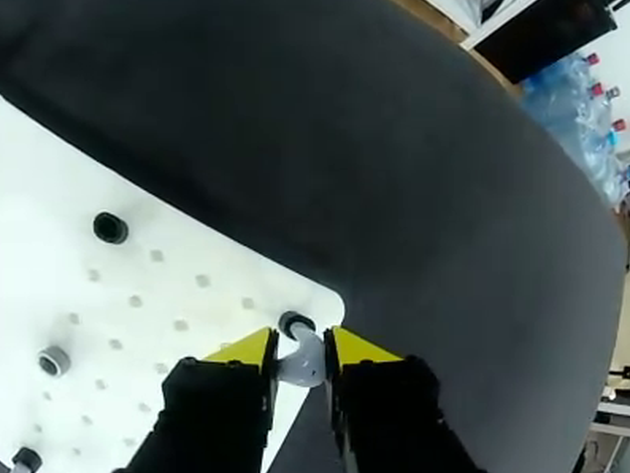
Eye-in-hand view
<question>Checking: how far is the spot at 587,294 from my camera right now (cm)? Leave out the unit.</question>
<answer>23.1</answer>
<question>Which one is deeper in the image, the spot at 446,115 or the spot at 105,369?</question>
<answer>spot at 446,115</answer>
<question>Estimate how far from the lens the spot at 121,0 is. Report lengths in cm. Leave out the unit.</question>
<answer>12.2</answer>
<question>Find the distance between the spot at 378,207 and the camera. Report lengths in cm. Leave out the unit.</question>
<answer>15.9</answer>
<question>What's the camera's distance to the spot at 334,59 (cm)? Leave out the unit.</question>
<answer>15.9</answer>
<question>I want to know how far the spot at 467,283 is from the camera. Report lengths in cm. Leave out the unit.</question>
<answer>17.4</answer>
